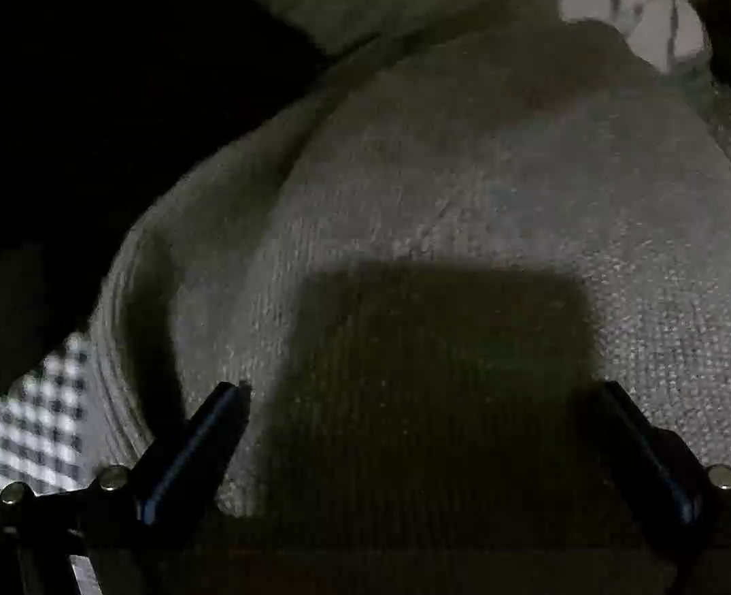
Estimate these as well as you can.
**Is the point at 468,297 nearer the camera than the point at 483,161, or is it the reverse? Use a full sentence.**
For the point at 468,297 versus the point at 483,161, closer to the camera is the point at 468,297.

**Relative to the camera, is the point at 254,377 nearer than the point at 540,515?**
no

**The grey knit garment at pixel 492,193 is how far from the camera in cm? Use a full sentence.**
The camera sees the grey knit garment at pixel 492,193 at a depth of 13.4cm.

